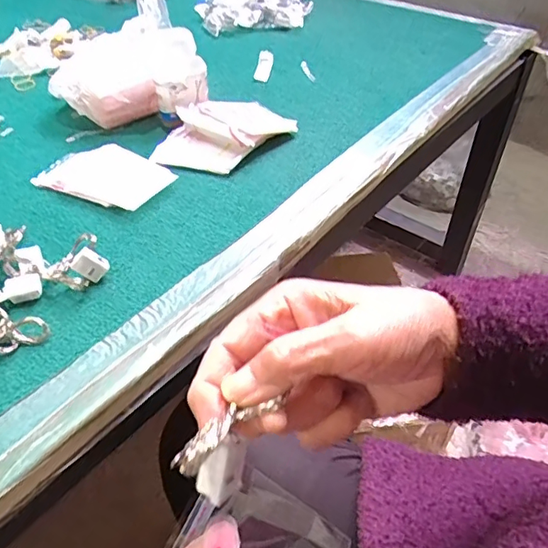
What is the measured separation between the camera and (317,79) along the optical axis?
74.7 cm

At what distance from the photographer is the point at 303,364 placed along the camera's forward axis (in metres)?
0.210

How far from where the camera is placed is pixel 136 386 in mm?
391

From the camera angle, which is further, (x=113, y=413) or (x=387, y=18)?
(x=387, y=18)

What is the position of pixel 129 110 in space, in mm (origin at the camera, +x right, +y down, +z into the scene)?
(-176, -200, 621)

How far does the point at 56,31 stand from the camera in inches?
33.84

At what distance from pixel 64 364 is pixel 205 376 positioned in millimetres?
213

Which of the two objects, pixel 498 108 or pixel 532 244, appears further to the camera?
pixel 532 244

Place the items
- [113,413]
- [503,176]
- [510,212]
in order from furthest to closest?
[503,176], [510,212], [113,413]

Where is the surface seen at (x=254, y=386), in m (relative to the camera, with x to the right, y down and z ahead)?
(-0.008, 0.047, 0.214)

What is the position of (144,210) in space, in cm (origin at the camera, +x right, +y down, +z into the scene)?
(-13.1, -6.4, 52.0)

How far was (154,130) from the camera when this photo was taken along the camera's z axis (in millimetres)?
644

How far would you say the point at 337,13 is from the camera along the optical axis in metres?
0.970

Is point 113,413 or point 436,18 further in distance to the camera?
point 436,18

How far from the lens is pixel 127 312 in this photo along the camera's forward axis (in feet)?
1.398

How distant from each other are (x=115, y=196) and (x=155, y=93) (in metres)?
0.168

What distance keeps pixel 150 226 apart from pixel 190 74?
221mm

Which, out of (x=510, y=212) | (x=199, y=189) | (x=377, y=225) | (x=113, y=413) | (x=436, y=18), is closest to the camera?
(x=113, y=413)

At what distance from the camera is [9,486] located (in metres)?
0.327

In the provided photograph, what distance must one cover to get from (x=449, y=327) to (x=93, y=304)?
1.000 ft

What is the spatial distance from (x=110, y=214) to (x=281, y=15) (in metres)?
0.579

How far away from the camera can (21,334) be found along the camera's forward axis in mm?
401

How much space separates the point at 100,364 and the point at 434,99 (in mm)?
570
